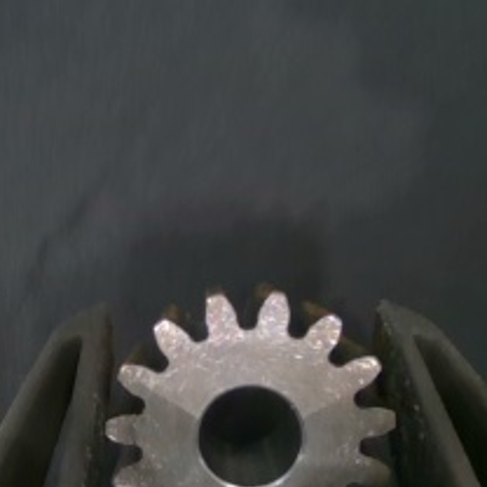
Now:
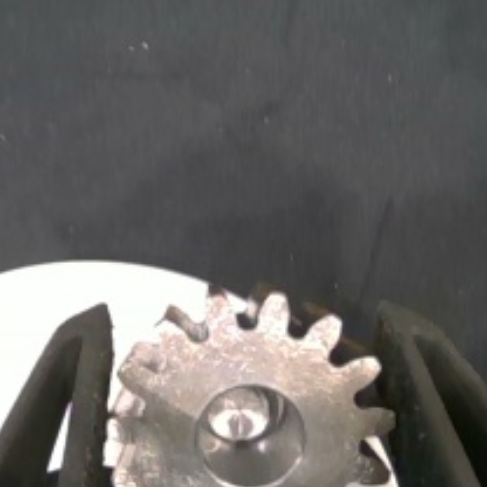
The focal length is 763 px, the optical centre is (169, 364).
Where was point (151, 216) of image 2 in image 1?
out of view
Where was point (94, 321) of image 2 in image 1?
on the gripper
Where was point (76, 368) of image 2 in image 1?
on the gripper
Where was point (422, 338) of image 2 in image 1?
on the gripper
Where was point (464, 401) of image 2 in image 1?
on the gripper
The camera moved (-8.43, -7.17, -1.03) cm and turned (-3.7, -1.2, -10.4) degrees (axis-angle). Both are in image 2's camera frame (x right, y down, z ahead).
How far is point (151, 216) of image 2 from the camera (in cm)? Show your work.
Same point in image 1: out of view, so can't triangulate
Depth ≈ 16.2 cm
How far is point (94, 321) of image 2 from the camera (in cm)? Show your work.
Same point in image 1: it moves with the camera, so can't triangulate
Depth ≈ 11.0 cm
